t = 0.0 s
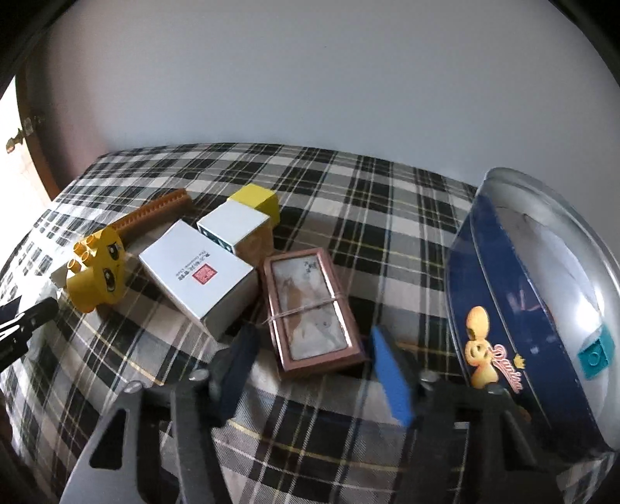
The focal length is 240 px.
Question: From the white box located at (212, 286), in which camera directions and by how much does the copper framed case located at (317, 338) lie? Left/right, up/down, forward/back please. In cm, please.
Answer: right 5.4 cm, down 2.4 cm, back 0.6 cm

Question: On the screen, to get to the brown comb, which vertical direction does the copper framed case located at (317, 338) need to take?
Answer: up

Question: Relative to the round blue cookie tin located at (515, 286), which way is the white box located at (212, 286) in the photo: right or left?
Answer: left

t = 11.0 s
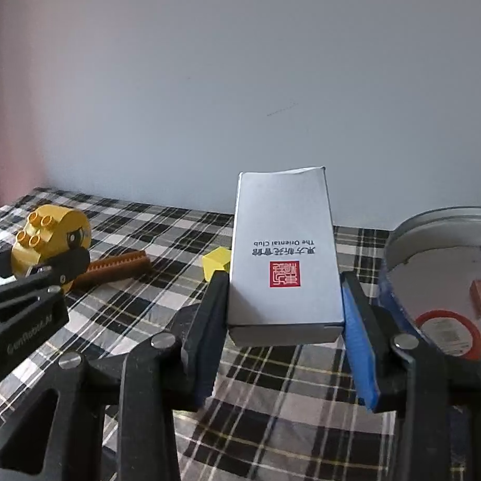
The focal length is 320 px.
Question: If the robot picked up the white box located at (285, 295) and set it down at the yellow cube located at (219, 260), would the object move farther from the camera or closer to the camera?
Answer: farther

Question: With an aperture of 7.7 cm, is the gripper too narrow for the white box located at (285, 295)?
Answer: nope

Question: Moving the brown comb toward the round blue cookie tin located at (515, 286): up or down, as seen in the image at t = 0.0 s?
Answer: down

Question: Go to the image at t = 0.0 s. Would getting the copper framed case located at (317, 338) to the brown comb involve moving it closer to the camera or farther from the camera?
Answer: farther

